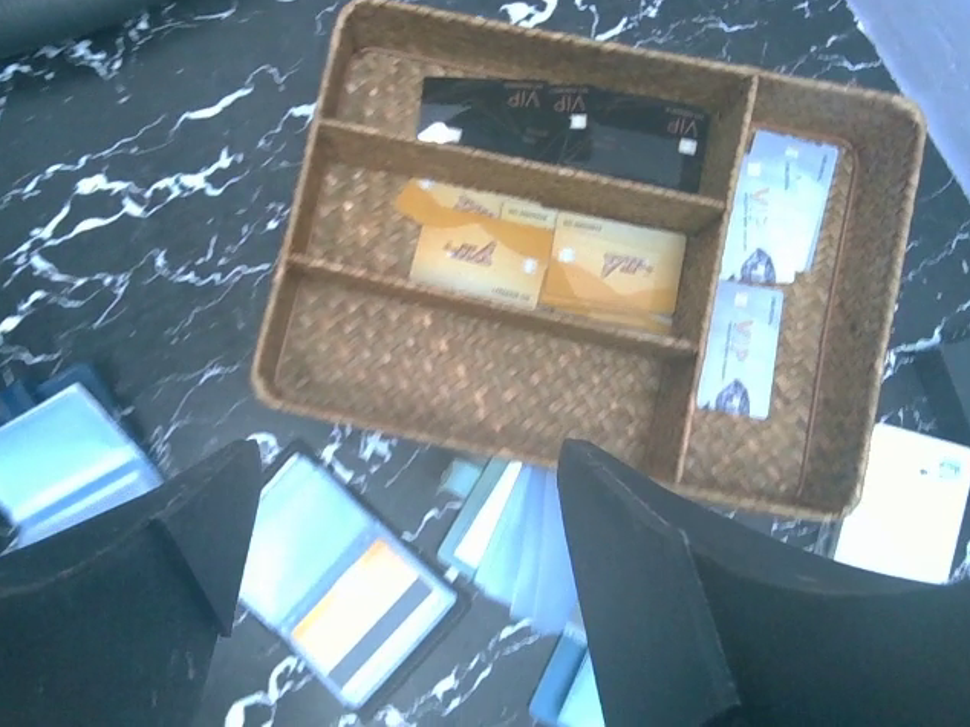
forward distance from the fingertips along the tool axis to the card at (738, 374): 7.4 in
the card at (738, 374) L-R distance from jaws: 8.4 in right
